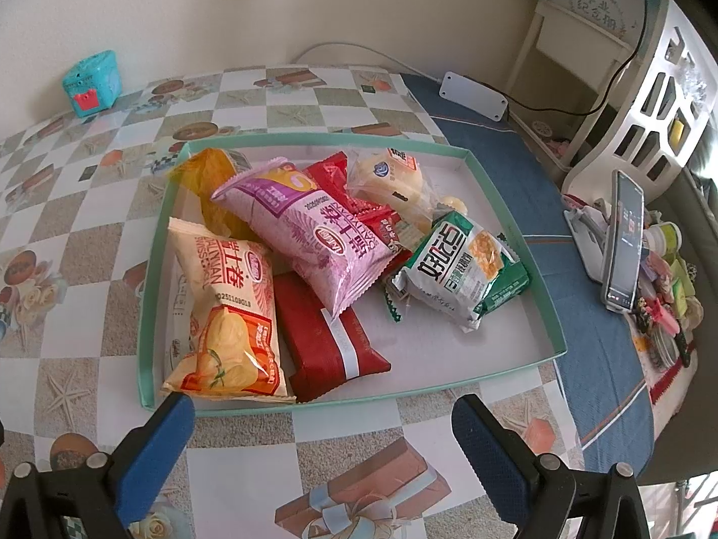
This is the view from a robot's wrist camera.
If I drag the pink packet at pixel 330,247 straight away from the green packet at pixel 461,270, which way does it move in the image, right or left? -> left
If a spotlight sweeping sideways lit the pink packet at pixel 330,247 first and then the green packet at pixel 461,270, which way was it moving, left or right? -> right
